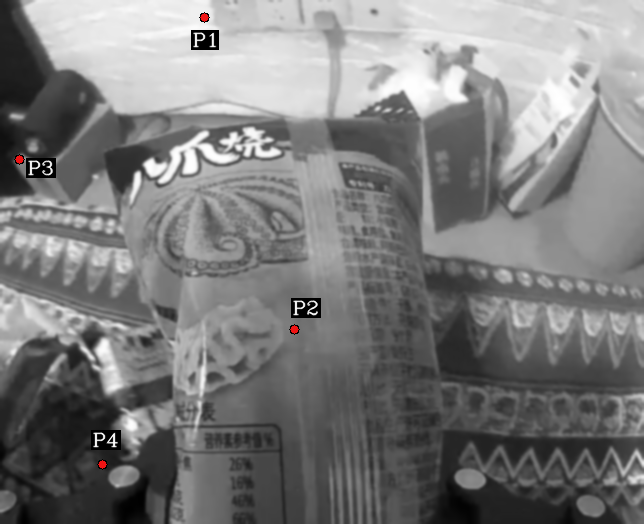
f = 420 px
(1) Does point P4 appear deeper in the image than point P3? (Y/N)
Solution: N.
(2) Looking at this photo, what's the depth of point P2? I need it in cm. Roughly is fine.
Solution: 7 cm.
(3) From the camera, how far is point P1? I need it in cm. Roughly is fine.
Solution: 70 cm.
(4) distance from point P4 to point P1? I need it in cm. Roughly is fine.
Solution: 77 cm.
